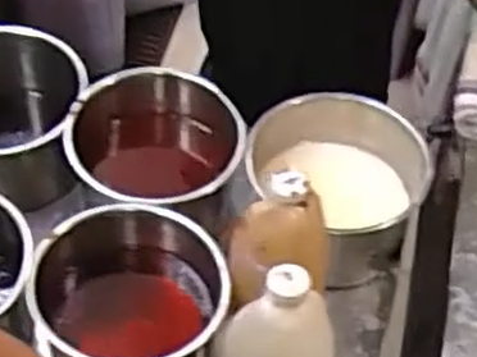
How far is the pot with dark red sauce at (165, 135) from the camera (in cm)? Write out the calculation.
Endpoints: (62, 135), (245, 135)
Actual span ≈ 19.5 cm
Apparent span = 245 - 62 = 183 px
Focal length ≈ 900 px
Depth = focal length · actual span / apparent span = 900 · 19.5 / 183 = 95.9 cm
